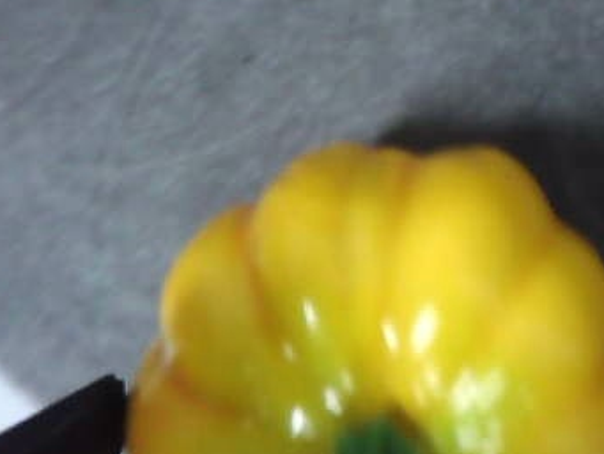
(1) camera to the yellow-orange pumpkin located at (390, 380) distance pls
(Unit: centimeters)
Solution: 11.0 centimeters
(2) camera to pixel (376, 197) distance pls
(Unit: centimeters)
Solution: 11.5 centimeters
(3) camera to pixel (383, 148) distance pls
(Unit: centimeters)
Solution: 15.6 centimeters
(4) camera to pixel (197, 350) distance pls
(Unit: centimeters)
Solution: 11.6 centimeters
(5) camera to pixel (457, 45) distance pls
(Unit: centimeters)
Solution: 14.9 centimeters
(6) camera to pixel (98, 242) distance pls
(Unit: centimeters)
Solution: 17.7 centimeters
